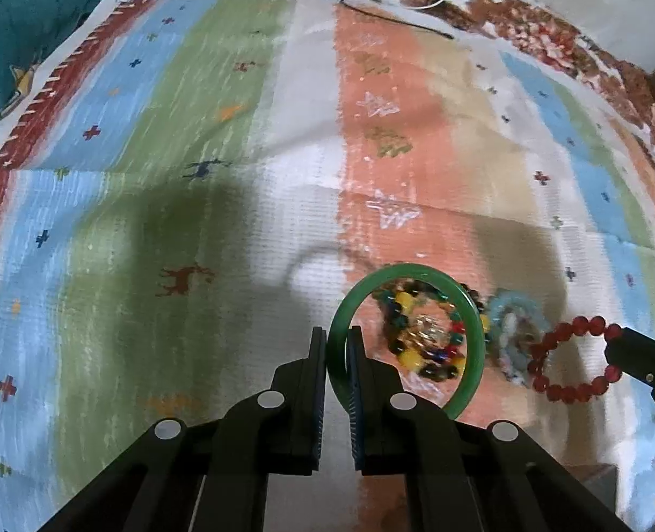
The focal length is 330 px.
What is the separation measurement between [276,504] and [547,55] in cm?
91.6

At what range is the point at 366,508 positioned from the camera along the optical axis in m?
0.152

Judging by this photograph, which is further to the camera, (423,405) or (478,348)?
(478,348)

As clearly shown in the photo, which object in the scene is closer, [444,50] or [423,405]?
[423,405]

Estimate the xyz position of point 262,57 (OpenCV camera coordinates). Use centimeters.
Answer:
(-7.2, -22.6, 30.3)

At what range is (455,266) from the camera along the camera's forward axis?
0.237 metres

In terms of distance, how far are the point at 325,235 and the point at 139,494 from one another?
0.637ft

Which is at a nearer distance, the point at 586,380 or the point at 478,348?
the point at 478,348

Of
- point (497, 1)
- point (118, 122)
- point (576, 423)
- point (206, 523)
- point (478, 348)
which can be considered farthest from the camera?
point (497, 1)

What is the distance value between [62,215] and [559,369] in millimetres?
413

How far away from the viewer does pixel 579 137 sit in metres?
0.401

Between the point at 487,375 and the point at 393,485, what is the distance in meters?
0.100

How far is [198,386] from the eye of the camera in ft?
0.546

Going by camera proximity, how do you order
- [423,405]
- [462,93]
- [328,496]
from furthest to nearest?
[462,93]
[328,496]
[423,405]

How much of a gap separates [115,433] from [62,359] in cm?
5.9

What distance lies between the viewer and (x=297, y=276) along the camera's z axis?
0.684 ft

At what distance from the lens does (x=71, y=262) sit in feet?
0.577

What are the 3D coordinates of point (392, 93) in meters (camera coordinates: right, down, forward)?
(0.070, -0.186, 0.317)

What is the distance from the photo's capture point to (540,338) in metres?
0.225

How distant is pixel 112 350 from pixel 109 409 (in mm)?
36

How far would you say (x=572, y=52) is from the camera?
0.558 meters

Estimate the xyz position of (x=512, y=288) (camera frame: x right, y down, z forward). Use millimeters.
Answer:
(151, 19, 240)

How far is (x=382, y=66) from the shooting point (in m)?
0.333
